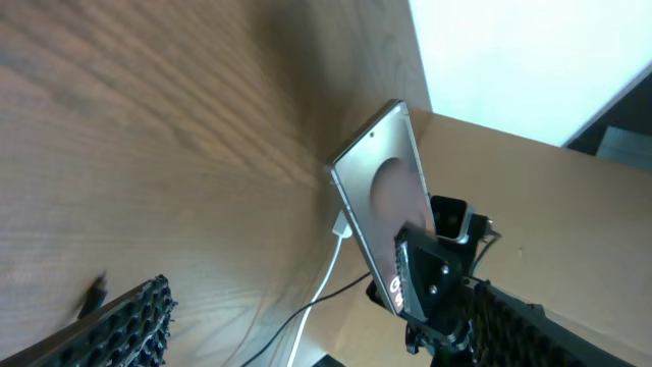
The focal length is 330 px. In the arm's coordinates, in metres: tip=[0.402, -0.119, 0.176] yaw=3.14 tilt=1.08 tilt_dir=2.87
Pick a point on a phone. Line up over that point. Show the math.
Phone: at (377, 173)
Where the gripper would land: (6, 132)
Gap right in the picture ≈ 0.117 m
Gap up in the picture ≈ -0.045 m
Picture right, in the arm's axes = (cos(yaw), sin(yaw)) = (cos(3.14), sin(3.14)) = (-1.000, 0.002)
Picture up, in the arm's axes = (-sin(yaw), cos(yaw)) = (-0.002, -1.000)
Move = gap right × picture right + gap up × picture up = 0.117 × (-1.000, 0.002) + (-0.045) × (-0.002, -1.000) = (-0.117, 0.045) m
Goal = tip + move = (0.402, -0.119) + (-0.117, 0.045) = (0.285, -0.074) m
Distance to move = √((-0.117)² + 0.045²) = 0.125 m
Lined up already (within 0.02 m)? 0.125 ≥ 0.02, so no
